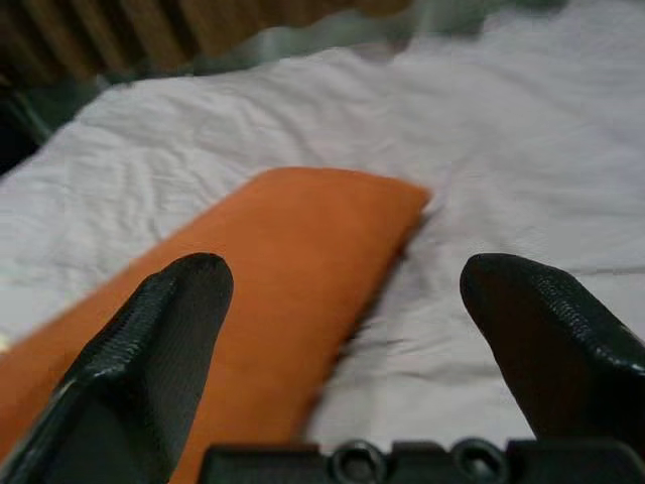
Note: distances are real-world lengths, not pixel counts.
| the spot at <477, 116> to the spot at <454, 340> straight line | 41 cm |
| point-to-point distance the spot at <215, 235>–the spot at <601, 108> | 52 cm |
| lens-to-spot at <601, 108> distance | 53 cm |
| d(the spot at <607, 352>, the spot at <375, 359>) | 27 cm |
